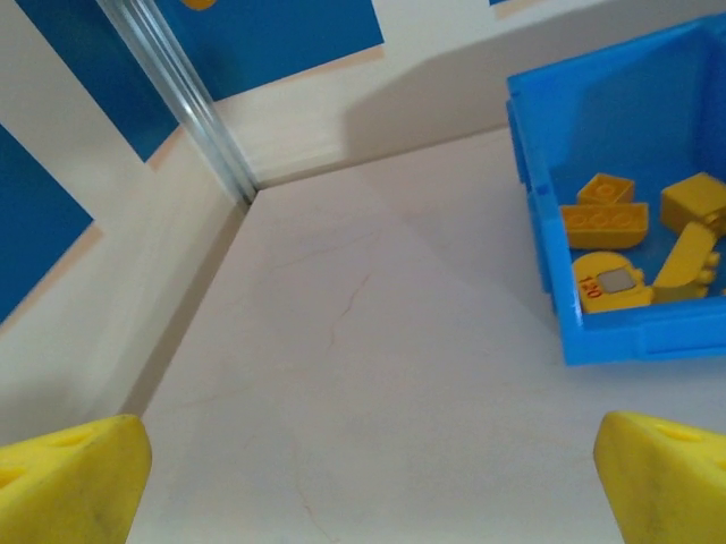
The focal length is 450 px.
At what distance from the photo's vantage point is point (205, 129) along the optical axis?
62.4 centimetres

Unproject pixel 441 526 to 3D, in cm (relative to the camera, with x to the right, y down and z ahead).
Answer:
(4.5, 14.8, 25.6)

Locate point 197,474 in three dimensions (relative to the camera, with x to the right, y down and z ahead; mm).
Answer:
(-129, 158, 345)

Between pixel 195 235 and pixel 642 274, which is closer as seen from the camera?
pixel 642 274

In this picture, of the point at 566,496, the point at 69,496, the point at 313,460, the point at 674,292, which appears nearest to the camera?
the point at 69,496

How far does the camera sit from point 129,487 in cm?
8.8

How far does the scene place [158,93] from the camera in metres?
0.574

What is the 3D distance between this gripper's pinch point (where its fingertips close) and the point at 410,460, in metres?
0.219

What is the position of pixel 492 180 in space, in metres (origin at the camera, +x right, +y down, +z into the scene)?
(0.138, -0.097, 0.475)

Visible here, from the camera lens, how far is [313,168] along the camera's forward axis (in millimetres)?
668

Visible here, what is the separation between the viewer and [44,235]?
0.407 meters

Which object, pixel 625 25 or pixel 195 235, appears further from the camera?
pixel 195 235

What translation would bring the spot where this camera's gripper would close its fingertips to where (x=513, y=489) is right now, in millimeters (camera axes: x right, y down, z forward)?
(85, 91, 163)

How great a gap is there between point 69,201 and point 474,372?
412 millimetres

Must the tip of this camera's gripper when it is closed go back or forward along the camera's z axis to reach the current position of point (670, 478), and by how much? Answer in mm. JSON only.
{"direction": "back", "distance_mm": 22}

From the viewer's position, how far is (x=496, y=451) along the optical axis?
0.275 meters

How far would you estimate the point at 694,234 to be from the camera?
0.292 metres

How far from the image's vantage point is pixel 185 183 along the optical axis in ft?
1.951

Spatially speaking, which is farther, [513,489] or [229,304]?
[229,304]

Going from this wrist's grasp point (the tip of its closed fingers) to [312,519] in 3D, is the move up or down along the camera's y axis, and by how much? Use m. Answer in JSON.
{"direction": "down", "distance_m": 0.126}

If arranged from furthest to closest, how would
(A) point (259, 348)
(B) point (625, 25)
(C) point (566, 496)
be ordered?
(B) point (625, 25), (A) point (259, 348), (C) point (566, 496)

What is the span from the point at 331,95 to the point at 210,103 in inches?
6.85

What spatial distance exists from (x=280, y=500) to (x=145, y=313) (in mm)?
294

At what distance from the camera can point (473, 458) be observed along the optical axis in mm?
277

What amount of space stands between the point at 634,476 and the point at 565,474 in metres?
0.199

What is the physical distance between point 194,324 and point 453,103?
416 mm

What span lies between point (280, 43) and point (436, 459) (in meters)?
0.509
